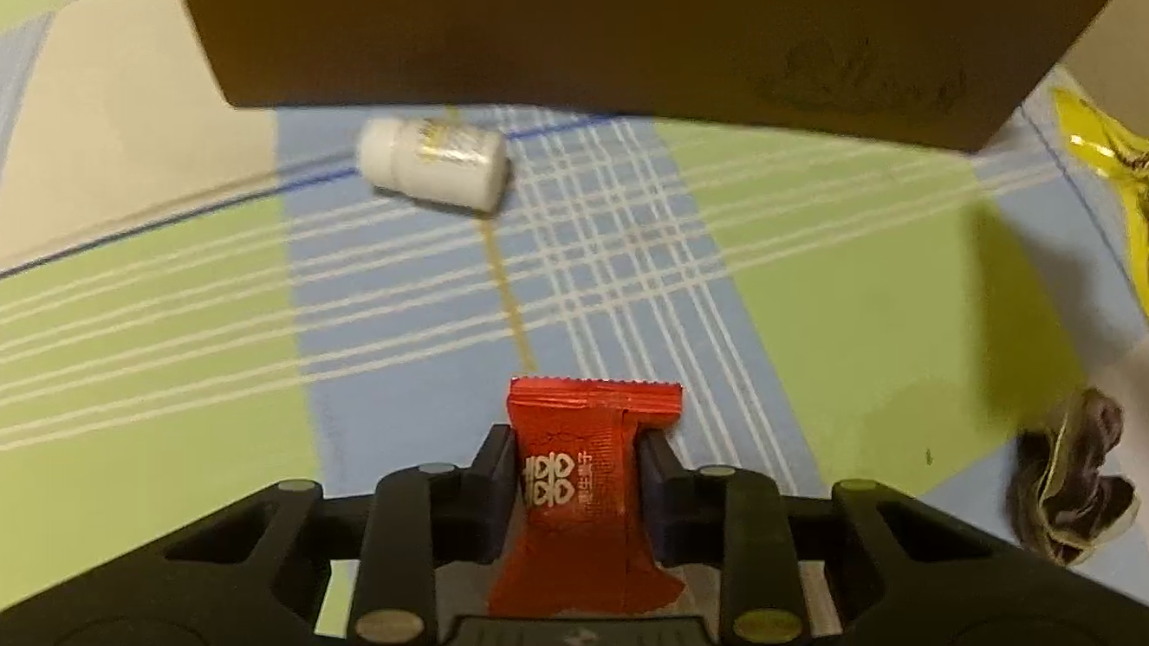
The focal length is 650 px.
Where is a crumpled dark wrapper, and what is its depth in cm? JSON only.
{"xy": [1071, 484], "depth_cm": 15.6}
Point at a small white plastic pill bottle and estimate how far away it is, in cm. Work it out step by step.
Position in the image: (434, 164)
Edge pixels: (424, 204), (443, 121)
Span in the image = √((443 − 424)² + (204 − 121)²) = 85 px
Real span ≈ 2.8 cm
Depth = focal length × real span ÷ span in the image = 650 × 2.8 ÷ 85 = 21.4 cm
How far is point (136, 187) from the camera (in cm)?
20.9
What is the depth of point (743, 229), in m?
0.229
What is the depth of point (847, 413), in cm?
20.1
